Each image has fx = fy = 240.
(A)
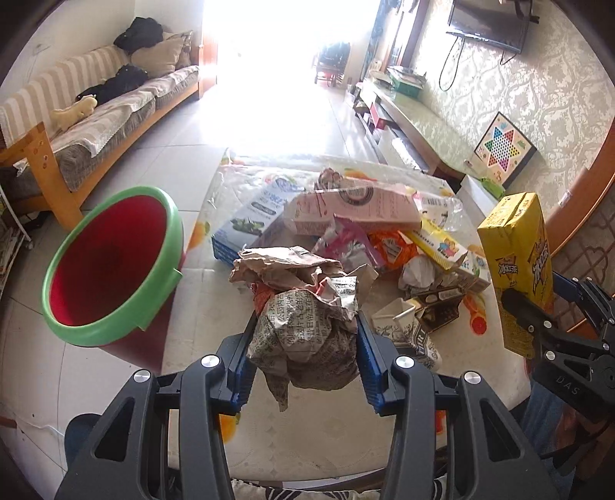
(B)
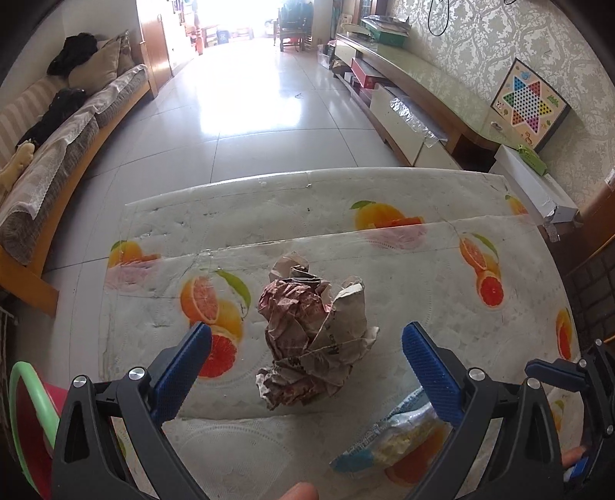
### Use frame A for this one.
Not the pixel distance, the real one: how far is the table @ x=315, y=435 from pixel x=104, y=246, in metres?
0.426

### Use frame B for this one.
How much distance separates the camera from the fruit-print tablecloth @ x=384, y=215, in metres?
0.206

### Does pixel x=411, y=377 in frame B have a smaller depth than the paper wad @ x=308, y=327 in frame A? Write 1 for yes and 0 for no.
0

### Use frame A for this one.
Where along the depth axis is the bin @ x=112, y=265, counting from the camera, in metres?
0.321

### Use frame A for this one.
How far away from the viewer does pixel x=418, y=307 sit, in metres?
0.247

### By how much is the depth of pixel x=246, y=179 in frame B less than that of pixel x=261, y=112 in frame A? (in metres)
1.423

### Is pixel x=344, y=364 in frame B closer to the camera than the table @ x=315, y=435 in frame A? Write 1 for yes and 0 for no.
1

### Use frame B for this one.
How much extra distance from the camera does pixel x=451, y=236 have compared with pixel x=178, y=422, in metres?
0.085

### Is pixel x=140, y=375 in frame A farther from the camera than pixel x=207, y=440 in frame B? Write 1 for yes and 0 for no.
0

